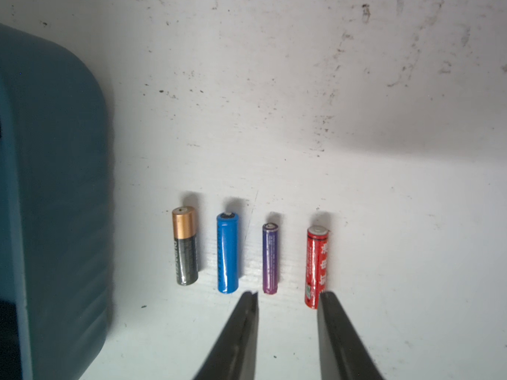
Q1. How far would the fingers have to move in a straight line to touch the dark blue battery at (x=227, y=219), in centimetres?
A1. around 7.1 cm

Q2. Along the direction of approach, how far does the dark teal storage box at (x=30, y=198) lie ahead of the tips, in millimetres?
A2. around 25 mm

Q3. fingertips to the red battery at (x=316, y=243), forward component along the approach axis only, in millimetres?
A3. around 52 mm

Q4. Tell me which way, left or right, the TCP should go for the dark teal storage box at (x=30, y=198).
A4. left

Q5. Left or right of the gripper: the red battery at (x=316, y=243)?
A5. right

